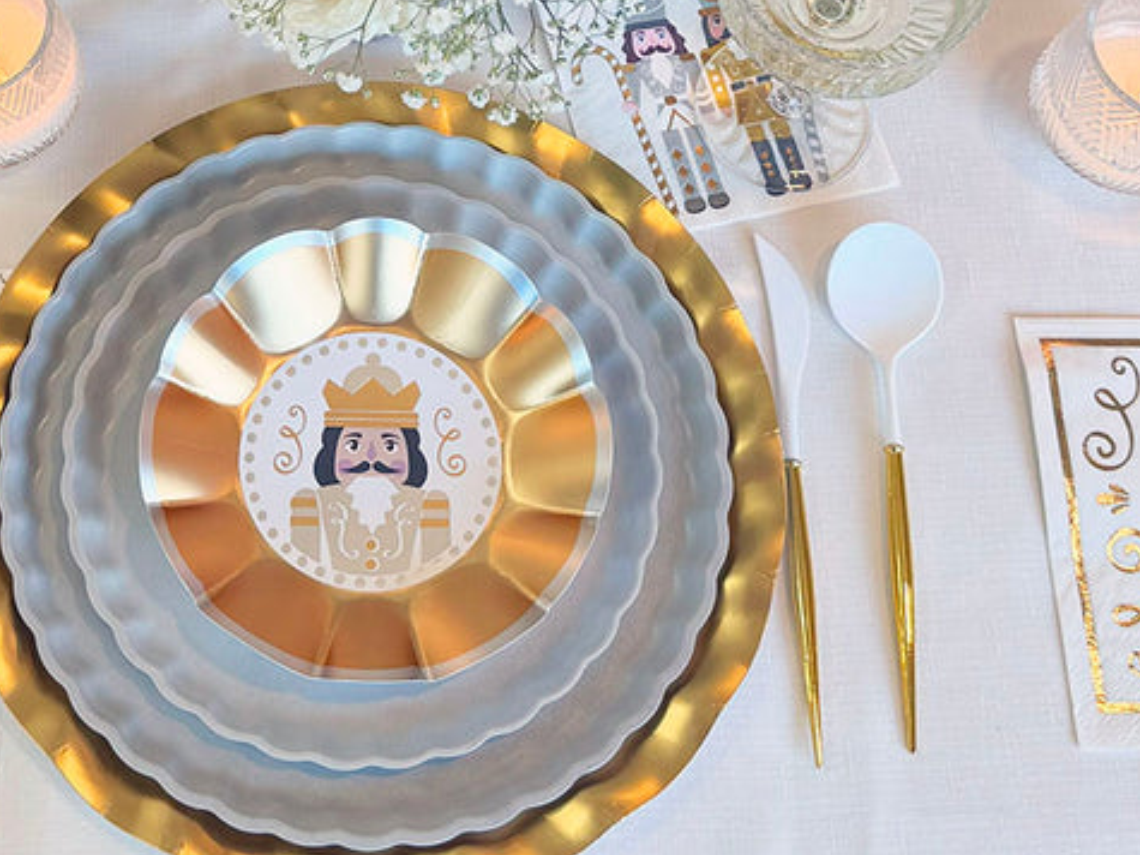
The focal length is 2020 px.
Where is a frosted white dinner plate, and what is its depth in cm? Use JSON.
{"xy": [493, 760], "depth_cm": 73.4}
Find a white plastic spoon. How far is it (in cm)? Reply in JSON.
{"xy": [891, 325], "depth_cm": 80.2}
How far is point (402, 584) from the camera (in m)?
0.753
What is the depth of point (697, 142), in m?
0.836
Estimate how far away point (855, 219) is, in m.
0.823
